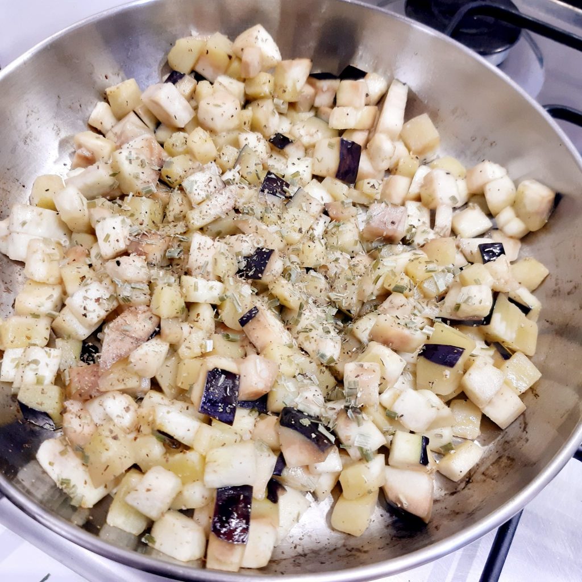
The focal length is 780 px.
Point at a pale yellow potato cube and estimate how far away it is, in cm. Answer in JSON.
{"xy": [354, 513], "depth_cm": 29.3}
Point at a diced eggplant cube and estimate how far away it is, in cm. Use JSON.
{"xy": [220, 395], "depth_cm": 29.1}
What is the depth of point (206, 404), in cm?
29.0
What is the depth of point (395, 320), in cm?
32.6
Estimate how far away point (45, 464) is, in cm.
28.8
